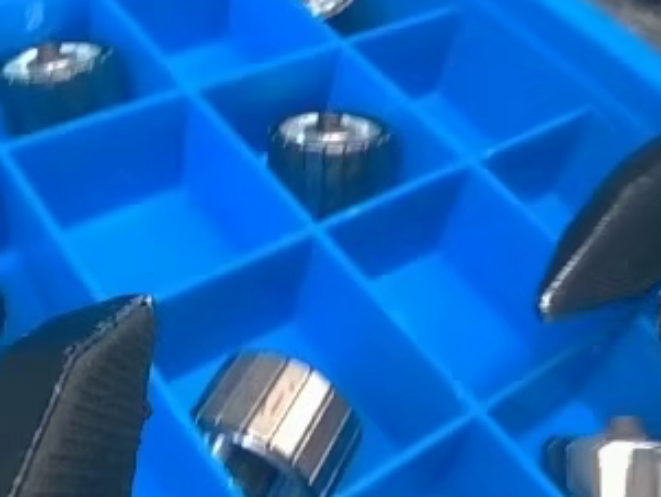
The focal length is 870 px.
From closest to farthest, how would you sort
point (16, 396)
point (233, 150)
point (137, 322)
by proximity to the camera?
point (16, 396) → point (137, 322) → point (233, 150)

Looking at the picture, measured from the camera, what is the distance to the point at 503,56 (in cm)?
27.0

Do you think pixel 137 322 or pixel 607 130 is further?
pixel 607 130

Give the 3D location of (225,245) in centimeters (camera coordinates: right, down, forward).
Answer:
(-2.9, -0.1, 23.4)

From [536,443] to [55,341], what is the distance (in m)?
0.15

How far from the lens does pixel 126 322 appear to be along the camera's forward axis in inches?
3.66

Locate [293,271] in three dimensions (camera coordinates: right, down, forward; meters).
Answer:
(-0.009, 0.005, 0.204)

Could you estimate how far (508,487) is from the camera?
0.17 meters

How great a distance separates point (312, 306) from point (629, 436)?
77mm

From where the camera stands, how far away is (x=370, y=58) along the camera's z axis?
0.870 ft

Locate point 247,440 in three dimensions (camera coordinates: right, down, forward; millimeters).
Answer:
(-16, 37, 167)

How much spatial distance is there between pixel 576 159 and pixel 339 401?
0.12 m

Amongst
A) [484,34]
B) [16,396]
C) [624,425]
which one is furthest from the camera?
[484,34]

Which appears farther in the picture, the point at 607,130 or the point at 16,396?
the point at 607,130

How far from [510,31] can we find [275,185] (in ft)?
0.34

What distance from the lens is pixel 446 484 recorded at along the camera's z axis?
0.19 m

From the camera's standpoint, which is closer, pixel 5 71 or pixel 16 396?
pixel 16 396

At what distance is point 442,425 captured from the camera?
186 millimetres

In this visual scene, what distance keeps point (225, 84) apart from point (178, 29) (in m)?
0.06

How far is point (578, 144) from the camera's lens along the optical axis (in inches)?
10.07

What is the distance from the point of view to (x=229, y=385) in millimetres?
176

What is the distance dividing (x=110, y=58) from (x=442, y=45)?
0.11m

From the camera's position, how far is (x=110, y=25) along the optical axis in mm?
249
